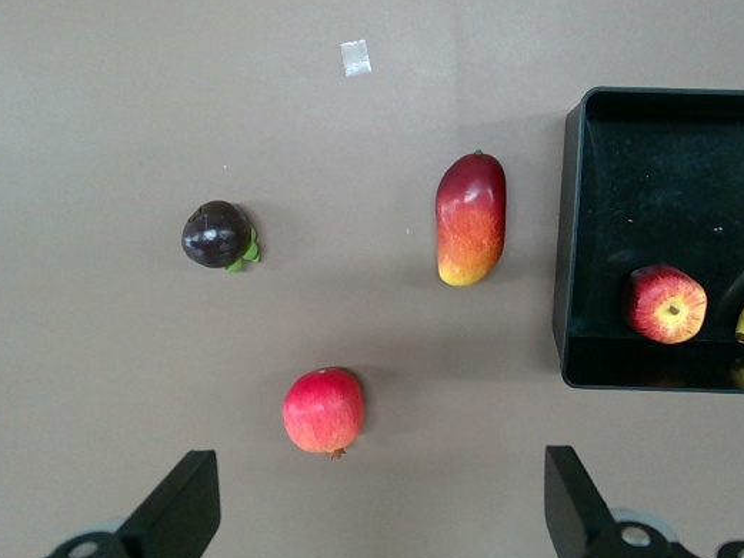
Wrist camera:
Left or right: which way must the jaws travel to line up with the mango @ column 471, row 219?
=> right
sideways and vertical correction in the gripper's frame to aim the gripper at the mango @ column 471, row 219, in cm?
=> right by 5.4 centimetres, up by 6.3 centimetres
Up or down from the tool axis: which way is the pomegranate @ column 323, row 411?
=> down
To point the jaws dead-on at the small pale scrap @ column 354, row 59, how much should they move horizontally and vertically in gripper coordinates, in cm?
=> left by 5.0 centimetres, up by 20.8 centimetres
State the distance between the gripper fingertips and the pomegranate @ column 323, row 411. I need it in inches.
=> 14.5 inches
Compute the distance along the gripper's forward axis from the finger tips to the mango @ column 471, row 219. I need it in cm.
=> 31.8 centimetres
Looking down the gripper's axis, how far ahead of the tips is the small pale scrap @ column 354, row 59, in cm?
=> 36.3 centimetres
